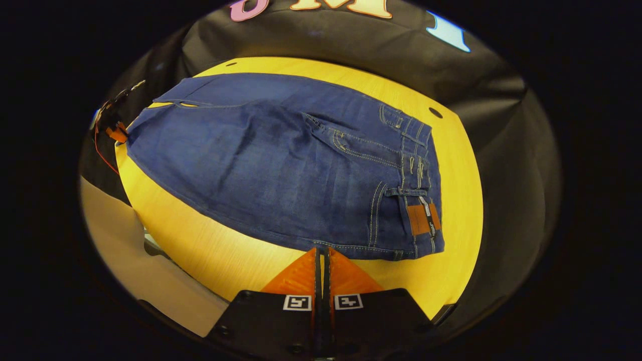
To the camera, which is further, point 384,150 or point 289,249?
point 384,150

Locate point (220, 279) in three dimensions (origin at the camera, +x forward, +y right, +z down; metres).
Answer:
(0.127, -0.116, 0.124)

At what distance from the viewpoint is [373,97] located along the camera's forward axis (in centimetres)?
29.2

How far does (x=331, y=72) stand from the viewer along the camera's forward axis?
354 millimetres

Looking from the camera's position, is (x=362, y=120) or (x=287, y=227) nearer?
(x=287, y=227)

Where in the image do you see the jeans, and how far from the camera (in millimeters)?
(281,170), 192 millimeters

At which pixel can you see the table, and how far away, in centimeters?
[225, 250], 14.5 centimeters

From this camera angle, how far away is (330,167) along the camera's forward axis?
0.200 meters

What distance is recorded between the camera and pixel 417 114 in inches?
11.60

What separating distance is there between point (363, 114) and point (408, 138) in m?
0.093

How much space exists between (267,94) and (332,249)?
32.0cm

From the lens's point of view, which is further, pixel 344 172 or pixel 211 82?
pixel 211 82

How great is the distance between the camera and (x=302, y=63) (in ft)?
1.275

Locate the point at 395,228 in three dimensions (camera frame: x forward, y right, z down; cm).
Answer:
(16.9, 8.8, 5.9)

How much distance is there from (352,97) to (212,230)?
0.351 metres

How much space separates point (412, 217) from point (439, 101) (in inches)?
20.53

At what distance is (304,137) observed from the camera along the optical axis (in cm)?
21.3

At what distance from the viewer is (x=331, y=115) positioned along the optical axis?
0.789 ft

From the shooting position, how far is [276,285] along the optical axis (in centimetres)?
8.0
